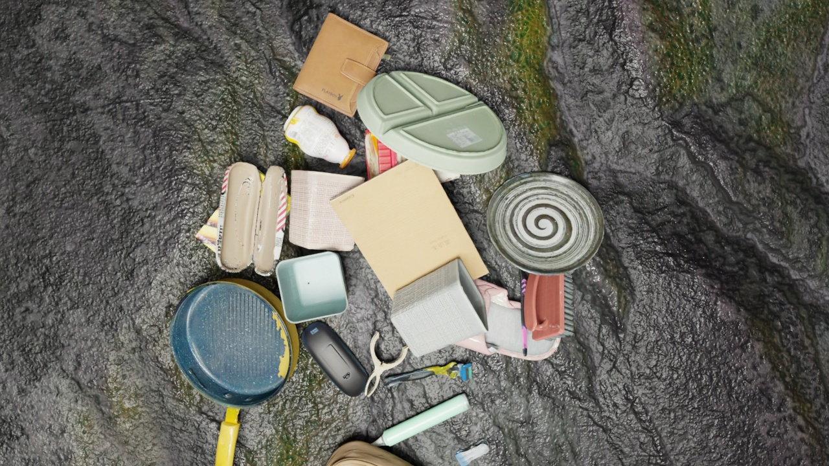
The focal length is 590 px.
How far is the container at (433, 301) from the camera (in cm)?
84.8
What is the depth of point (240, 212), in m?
0.898
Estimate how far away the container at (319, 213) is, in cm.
88.3
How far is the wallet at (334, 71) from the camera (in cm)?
92.1
